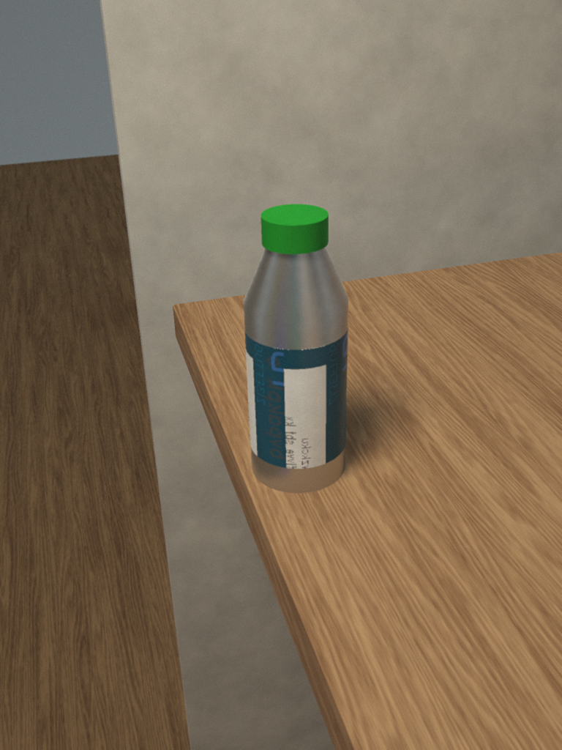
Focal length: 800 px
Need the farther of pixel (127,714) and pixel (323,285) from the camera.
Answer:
Pixel (127,714).
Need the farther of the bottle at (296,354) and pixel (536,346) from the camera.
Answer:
Pixel (536,346).
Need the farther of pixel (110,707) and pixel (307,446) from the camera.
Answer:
Pixel (110,707).
